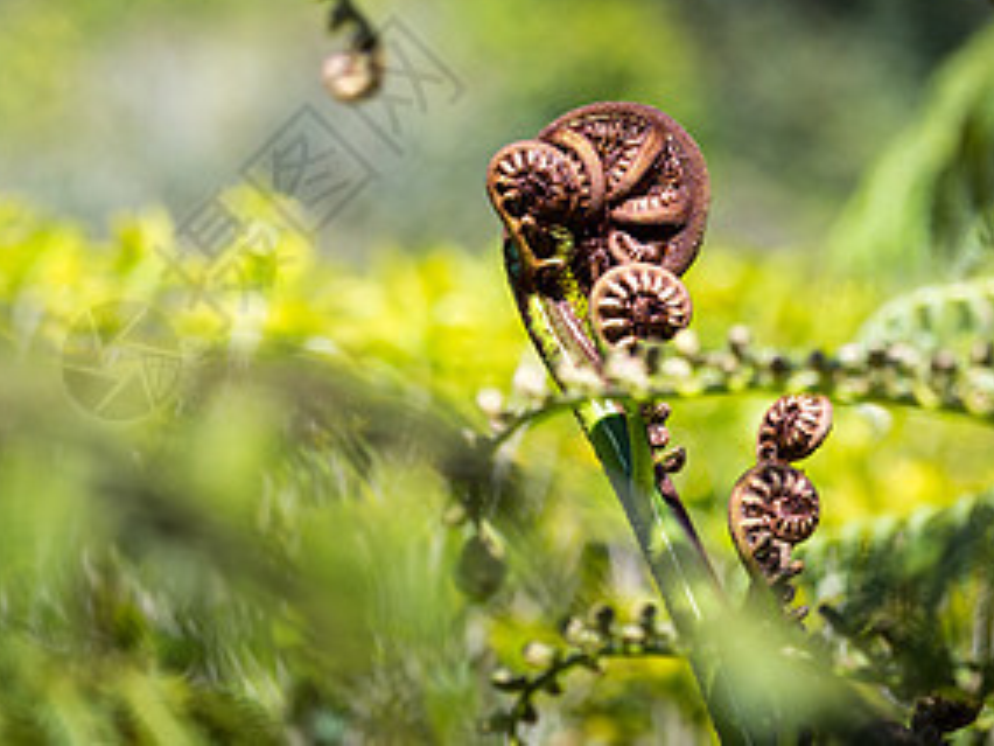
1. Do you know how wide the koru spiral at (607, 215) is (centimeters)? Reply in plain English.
Width-wise, the koru spiral at (607, 215) comes in at 5.6 cm.
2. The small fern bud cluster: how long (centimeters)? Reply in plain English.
In the real world, the longest dimension of the small fern bud cluster is about 4.7 cm.
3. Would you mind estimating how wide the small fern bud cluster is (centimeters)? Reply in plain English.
In reality, the small fern bud cluster is 2.1 cm wide.
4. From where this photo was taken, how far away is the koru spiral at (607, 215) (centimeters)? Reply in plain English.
The range from the camera to the koru spiral at (607, 215) is 67.3 cm.
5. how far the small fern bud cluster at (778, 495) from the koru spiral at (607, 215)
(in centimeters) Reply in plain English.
The real-world distance between the small fern bud cluster at (778, 495) and the koru spiral at (607, 215) is approximately 8.1 cm.
